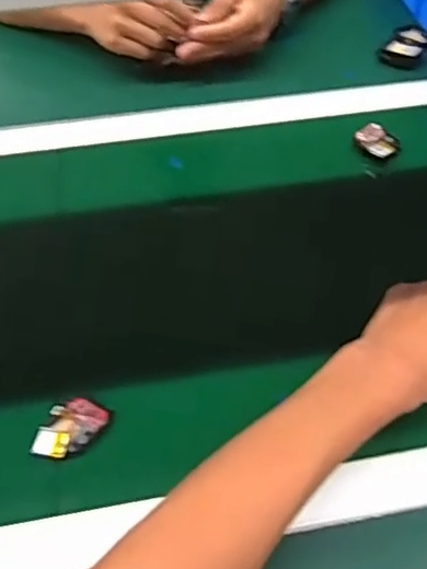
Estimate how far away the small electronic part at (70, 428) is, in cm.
50.0
